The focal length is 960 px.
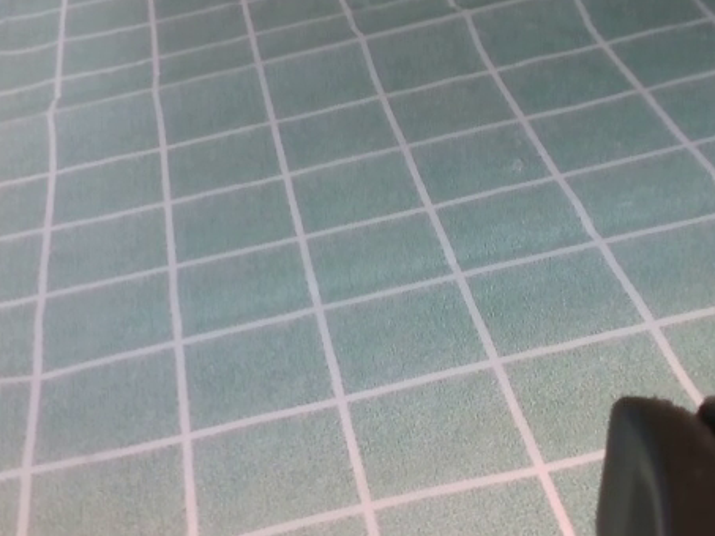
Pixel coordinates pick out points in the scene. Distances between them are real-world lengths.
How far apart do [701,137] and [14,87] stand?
1.078 feet

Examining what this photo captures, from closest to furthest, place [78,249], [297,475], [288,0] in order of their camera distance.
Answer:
[297,475] < [78,249] < [288,0]

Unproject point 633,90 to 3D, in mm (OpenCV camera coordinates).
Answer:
(112, -72, 397)

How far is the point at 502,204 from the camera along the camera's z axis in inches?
14.09

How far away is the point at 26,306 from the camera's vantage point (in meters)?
0.359

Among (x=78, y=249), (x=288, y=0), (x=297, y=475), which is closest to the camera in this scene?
(x=297, y=475)

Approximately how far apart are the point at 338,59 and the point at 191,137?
0.269 ft

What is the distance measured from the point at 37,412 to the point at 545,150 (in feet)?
0.694

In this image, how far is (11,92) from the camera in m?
0.482

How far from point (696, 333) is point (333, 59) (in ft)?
0.745

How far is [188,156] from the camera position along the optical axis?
1.362 feet

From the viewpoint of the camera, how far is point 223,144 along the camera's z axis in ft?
1.372

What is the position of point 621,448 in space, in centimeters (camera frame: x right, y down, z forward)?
(3.0, 2.0, 11.0)

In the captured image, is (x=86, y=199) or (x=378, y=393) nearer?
(x=378, y=393)

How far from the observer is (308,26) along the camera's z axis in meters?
0.484

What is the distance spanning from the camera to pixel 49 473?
29.8cm

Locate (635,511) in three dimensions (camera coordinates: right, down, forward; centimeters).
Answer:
(2.9, 2.6, 10.4)

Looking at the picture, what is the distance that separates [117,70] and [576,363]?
0.294m

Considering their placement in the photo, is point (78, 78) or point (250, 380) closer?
point (250, 380)

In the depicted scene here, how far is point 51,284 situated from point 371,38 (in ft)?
0.647

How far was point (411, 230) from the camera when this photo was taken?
35.5 cm

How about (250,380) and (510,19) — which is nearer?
(250,380)

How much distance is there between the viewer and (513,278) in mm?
329
